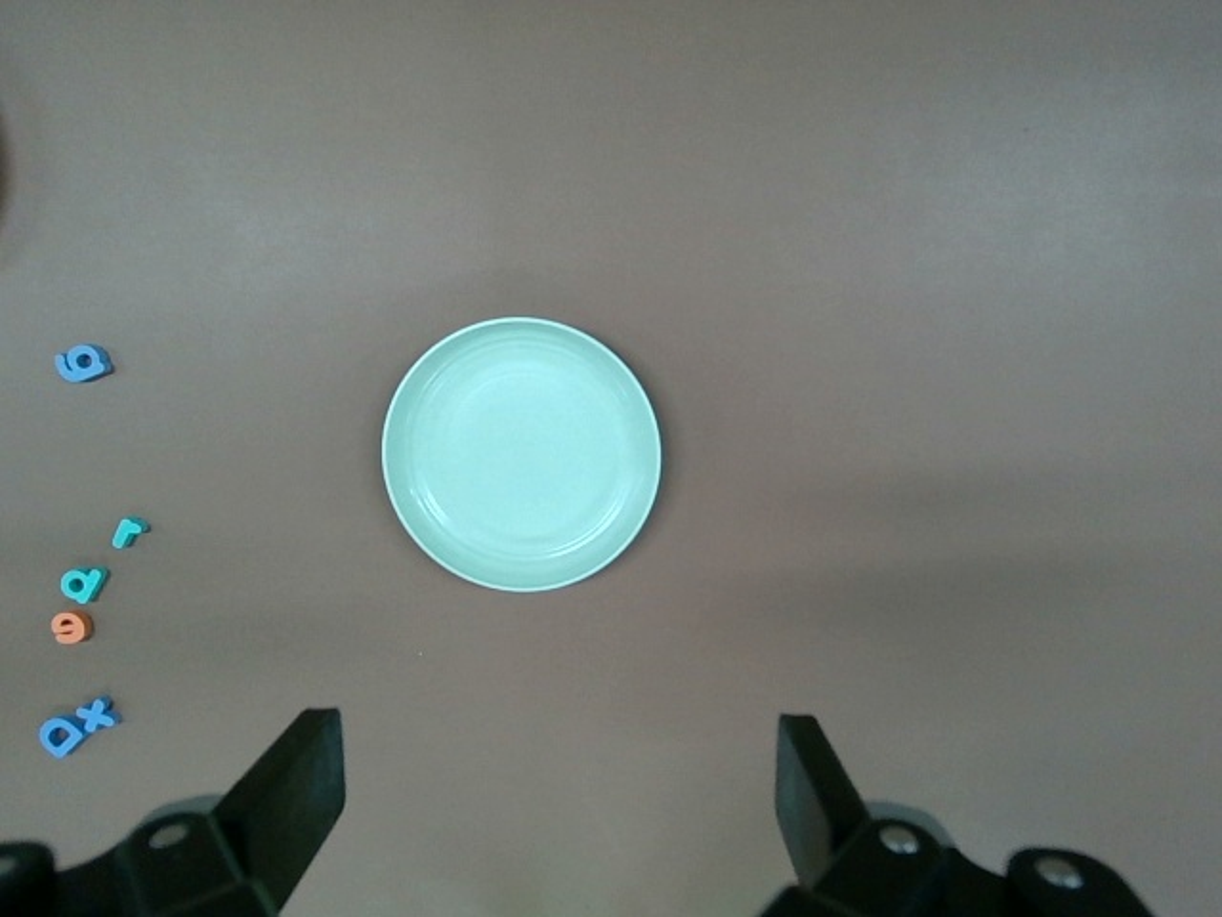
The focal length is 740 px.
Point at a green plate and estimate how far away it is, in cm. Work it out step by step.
Location: (522, 453)
Edge pixels: (382, 454), (661, 454)
Size in the image = 661 - 382 = 279 px
Real size: about 20.0 cm
Depth = focal length * real size / size in the image = 740 * 20.0 / 279 = 53.0 cm
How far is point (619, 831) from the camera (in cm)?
60.9
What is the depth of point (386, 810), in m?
0.607
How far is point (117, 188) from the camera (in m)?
0.519
